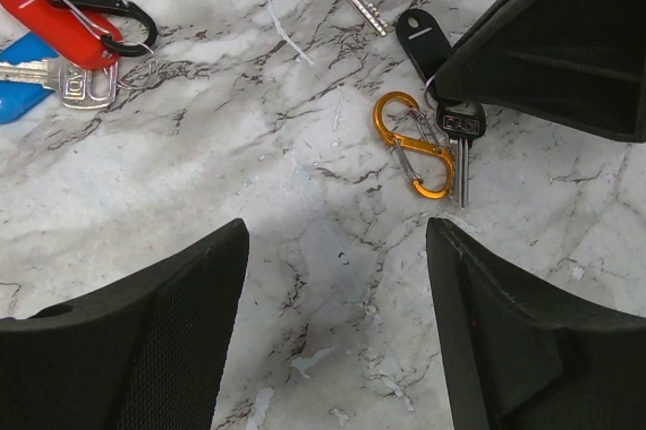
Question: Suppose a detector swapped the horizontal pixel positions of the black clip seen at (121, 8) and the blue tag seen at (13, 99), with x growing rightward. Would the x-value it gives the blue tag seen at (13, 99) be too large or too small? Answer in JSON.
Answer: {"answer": "too large"}

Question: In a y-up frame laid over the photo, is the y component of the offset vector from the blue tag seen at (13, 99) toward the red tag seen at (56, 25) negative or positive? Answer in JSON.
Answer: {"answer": "positive"}

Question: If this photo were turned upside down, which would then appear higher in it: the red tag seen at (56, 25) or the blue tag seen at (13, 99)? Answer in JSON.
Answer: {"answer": "the blue tag"}

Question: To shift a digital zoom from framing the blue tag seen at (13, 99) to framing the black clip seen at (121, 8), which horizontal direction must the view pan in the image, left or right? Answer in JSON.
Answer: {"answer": "right"}

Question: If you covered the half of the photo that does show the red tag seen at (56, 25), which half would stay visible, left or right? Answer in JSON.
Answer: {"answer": "right"}

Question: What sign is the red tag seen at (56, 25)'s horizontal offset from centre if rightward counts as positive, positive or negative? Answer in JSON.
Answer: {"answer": "negative"}

